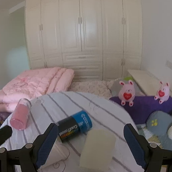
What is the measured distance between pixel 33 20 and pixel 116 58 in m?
1.906

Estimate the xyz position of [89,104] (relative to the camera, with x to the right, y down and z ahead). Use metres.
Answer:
(0.016, 0.079, 0.442)

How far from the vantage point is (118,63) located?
1949 millimetres

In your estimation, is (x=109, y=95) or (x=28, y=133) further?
(x=109, y=95)

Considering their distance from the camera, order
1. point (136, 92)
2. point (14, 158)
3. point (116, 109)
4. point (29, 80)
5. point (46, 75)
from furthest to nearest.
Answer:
point (46, 75) → point (29, 80) → point (136, 92) → point (116, 109) → point (14, 158)

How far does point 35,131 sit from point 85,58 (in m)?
1.808

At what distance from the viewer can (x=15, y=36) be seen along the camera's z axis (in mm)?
2493

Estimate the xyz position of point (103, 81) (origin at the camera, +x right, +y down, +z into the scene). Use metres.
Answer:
(0.272, -0.070, 1.631)

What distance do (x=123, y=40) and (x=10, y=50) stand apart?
310.6cm

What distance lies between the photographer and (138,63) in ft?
6.185

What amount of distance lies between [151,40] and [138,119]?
141.3 centimetres

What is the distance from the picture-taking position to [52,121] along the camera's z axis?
0.355m

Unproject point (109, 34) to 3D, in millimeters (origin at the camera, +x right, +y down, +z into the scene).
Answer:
(426, -981, 1727)

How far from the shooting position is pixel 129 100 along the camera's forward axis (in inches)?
25.15

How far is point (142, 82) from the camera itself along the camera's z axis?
3.924 ft

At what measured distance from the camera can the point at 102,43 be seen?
1.825m

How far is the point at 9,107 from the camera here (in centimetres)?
87.8

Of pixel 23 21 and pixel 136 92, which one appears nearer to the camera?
pixel 136 92

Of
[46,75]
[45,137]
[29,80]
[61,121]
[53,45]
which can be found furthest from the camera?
[53,45]

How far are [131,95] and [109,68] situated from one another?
1452 millimetres

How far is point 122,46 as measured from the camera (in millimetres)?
1792

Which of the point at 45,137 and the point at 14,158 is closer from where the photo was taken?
the point at 14,158

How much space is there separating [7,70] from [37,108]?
297.4 cm
